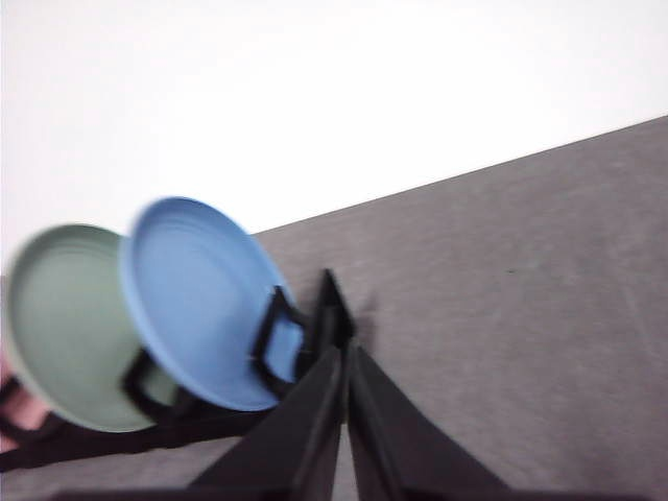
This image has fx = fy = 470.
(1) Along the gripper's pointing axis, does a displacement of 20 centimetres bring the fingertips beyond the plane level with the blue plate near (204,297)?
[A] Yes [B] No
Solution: [B] No
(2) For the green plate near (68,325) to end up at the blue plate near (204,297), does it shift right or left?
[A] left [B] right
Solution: [B] right
